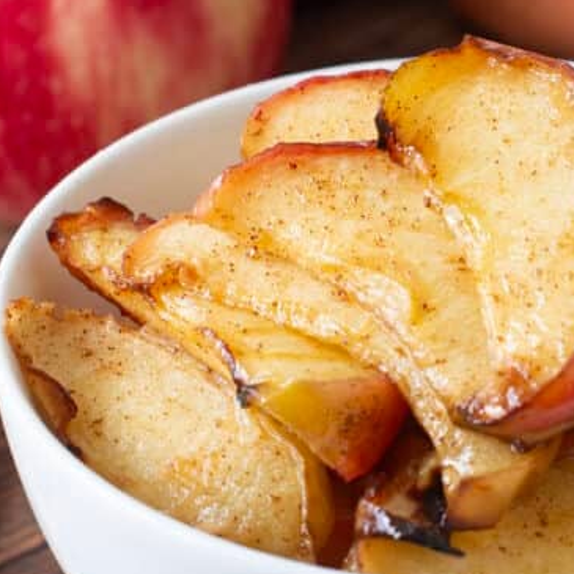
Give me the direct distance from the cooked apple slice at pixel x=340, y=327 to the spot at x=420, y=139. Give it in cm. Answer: 3.3 cm
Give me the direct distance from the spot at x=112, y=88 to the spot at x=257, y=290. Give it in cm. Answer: 16.6 cm
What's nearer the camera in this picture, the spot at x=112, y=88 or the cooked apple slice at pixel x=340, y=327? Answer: the cooked apple slice at pixel x=340, y=327
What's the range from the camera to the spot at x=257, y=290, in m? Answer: 0.419 m
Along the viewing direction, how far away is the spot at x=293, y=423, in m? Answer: 0.402 m
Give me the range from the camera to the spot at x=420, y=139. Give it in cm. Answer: 43.2 cm
